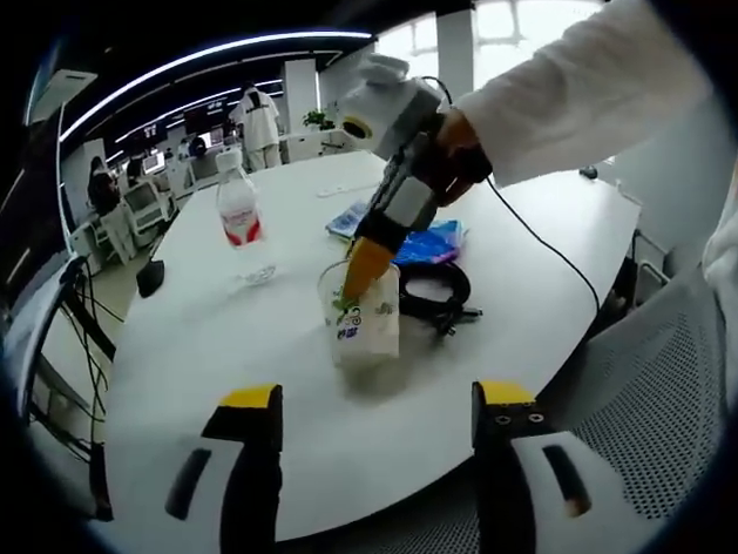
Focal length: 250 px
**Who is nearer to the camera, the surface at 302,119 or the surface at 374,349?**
the surface at 374,349

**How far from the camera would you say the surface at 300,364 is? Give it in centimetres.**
about 21.6 cm

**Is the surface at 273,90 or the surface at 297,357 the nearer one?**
the surface at 297,357

